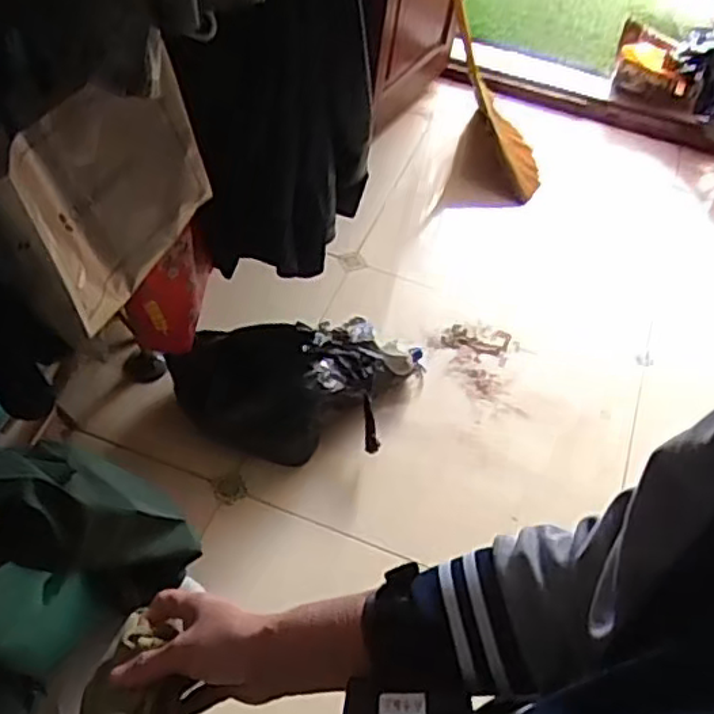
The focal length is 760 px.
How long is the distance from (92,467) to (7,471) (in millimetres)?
120

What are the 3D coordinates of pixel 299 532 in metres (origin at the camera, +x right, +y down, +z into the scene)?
(-0.115, 0.348, 1.466)

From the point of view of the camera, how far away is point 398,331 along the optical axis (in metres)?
2.134

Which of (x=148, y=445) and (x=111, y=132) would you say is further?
(x=148, y=445)

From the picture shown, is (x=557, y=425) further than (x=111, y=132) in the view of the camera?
Yes

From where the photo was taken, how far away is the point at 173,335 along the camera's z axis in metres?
1.467

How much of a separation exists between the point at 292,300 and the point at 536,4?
1.485 m

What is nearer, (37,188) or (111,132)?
(37,188)

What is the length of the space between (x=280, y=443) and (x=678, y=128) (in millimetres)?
1533

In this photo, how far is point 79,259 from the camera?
1041 mm

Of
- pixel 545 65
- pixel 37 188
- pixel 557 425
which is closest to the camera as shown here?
pixel 37 188

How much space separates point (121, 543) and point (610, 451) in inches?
45.17

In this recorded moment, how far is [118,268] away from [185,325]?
1.026 ft

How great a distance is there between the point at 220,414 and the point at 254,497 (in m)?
0.181

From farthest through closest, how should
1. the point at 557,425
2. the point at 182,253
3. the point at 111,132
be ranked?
1. the point at 557,425
2. the point at 182,253
3. the point at 111,132

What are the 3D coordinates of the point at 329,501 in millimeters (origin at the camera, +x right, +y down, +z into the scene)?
(-57, 291, 1496)

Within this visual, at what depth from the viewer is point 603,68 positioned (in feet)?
8.814

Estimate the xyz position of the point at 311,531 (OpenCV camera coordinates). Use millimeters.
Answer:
(-91, 345, 1468)

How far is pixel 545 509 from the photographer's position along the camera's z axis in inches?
62.11

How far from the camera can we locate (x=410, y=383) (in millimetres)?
1705

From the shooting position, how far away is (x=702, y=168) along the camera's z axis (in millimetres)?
2347

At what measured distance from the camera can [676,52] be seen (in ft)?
7.463

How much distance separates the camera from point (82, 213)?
1.070 m
